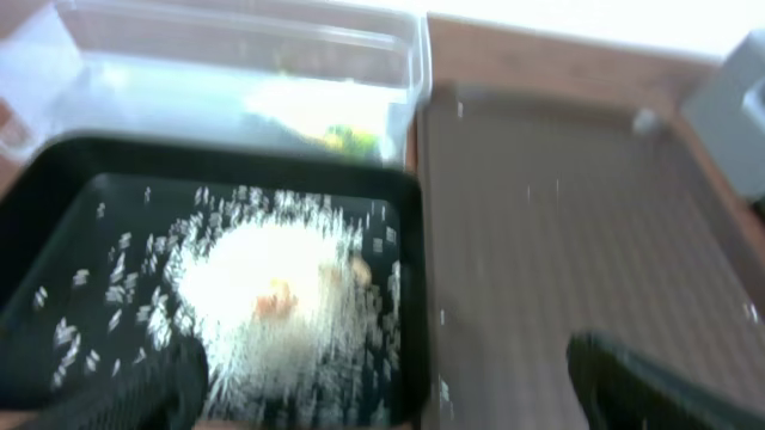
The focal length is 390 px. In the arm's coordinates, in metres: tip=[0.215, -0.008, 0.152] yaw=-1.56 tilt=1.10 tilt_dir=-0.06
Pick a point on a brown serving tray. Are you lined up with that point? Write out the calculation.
Brown serving tray: at (586, 239)
Where the gripper would land, going straight down: below the image
Gap right in the image: about 0.202 m
Gap up in the image: about 0.157 m
Image right, in the arm's axes = (cos(yaw), sin(yaw)) = (cos(-1.56), sin(-1.56)) = (0.011, -1.000)
Image up, in the arm's axes = (-sin(yaw), cos(yaw)) = (1.000, 0.011)
Move = gap right * image right + gap up * image up = 0.202 * (0.011, -1.000) + 0.157 * (1.000, 0.011) = (0.159, -0.200) m
Goal = tip + move = (0.215, -0.008) + (0.159, -0.200) = (0.374, -0.208) m
Length of the move = sqrt(0.159^2 + (-0.200)^2) = 0.256 m
Lined up (within 0.02 m)? 0.256 >= 0.02, so no
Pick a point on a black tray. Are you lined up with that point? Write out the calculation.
Black tray: at (93, 169)
Where the gripper would land, going straight down: below the image
Gap right in the image: about -0.206 m
Gap up in the image: about 0.176 m
Image right, in the arm's axes = (cos(yaw), sin(yaw)) = (cos(-1.56), sin(-1.56)) = (0.011, -1.000)
Image up, in the arm's axes = (-sin(yaw), cos(yaw)) = (1.000, 0.011)
Move = gap right * image right + gap up * image up = -0.206 * (0.011, -1.000) + 0.176 * (1.000, 0.011) = (0.174, 0.208) m
Goal = tip + move = (0.215, -0.008) + (0.174, 0.208) = (0.389, 0.200) m
Length of the move = sqrt(0.174^2 + 0.208^2) = 0.271 m
Lined up (within 0.02 m)? 0.271 >= 0.02, so no
